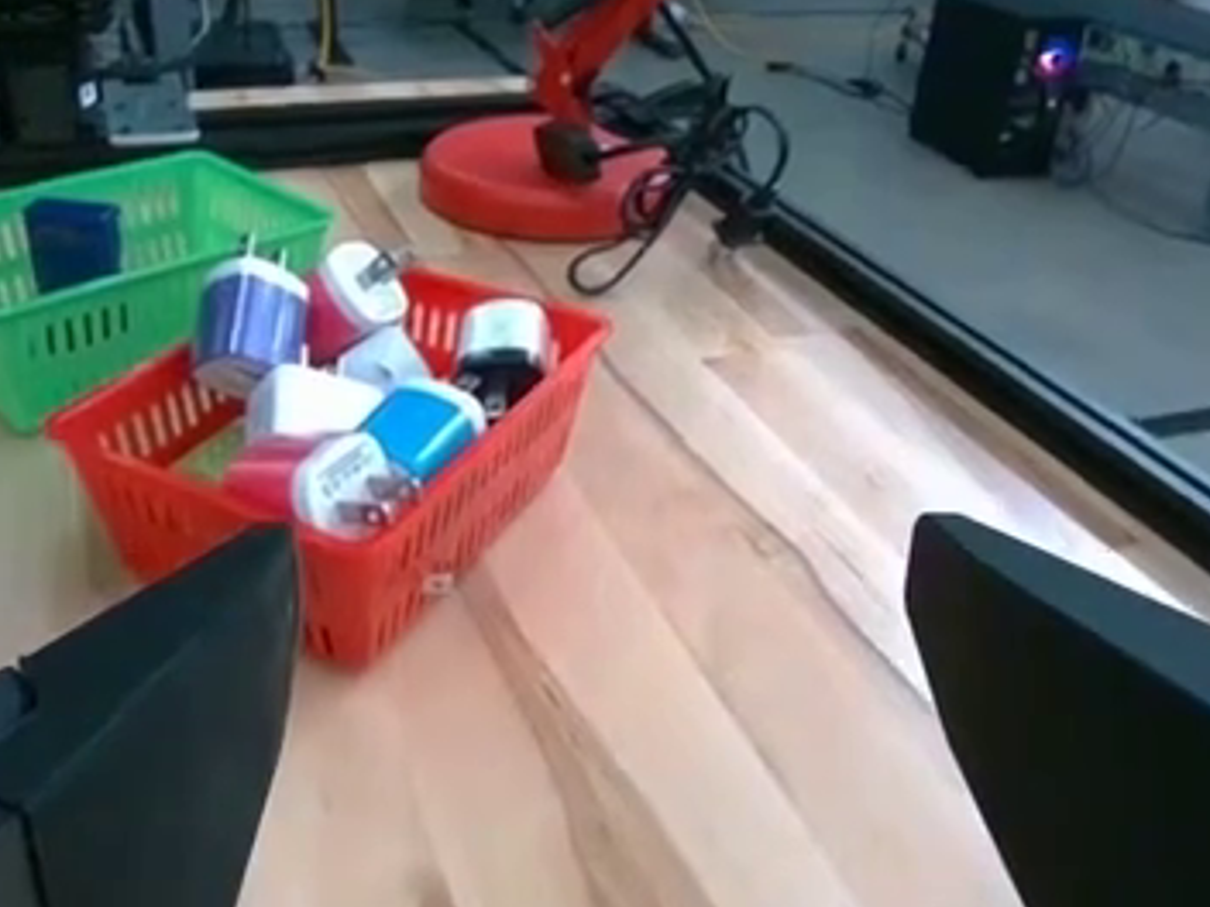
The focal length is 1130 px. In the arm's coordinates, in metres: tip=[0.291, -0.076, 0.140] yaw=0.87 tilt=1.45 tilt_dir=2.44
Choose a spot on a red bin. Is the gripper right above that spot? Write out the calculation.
Red bin: pixel (345, 517)
Spot straight below the gripper: below the image
Gap right in the image ≈ -0.058 m
Gap up in the image ≈ 0.151 m
Image right, in the arm's axes = (cos(yaw), sin(yaw)) = (cos(0.87), sin(0.87)) = (0.645, 0.764)
Image up, in the arm's axes = (-sin(yaw), cos(yaw)) = (-0.764, 0.645)
Move = gap right × image right + gap up × image up = -0.058 × (0.645, 0.764) + 0.151 × (-0.764, 0.645) = (-0.153, 0.053) m
New position = tip + move = (0.291, -0.076) + (-0.153, 0.053) = (0.138, -0.023) m
Distance to move = √((-0.153)² + 0.053²) = 0.162 m
Lined up (within 0.02 m)? 0.162 ≥ 0.02, so no
